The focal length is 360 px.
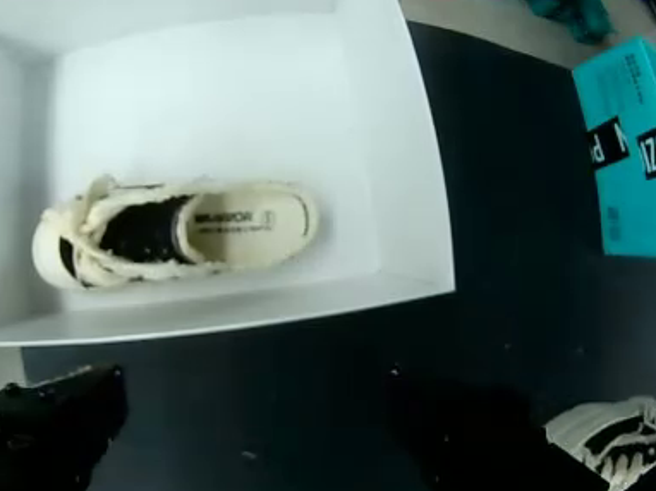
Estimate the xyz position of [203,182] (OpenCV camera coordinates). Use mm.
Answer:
(-93, -48, 259)

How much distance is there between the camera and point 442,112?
1.247 feet

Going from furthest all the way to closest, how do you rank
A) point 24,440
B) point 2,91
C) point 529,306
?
point 529,306
point 2,91
point 24,440

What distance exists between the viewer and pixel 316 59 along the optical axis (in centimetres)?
34.4

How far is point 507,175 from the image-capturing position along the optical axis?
1.311 feet

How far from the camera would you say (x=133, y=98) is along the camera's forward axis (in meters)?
0.30

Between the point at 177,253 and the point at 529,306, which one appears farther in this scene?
the point at 529,306

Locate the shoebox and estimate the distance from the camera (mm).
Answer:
[193,45], 317 mm

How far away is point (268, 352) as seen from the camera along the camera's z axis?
341 mm

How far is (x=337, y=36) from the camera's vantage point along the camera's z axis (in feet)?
1.15

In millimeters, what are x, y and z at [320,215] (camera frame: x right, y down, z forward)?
(-7, -28, 347)

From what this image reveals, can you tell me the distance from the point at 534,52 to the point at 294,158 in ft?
5.15

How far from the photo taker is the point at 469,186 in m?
0.39

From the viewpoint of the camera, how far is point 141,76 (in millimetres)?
306

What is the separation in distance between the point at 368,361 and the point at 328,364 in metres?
0.04

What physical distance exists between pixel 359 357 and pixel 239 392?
12.6 centimetres

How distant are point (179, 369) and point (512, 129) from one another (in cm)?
47.4

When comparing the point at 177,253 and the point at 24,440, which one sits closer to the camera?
the point at 24,440
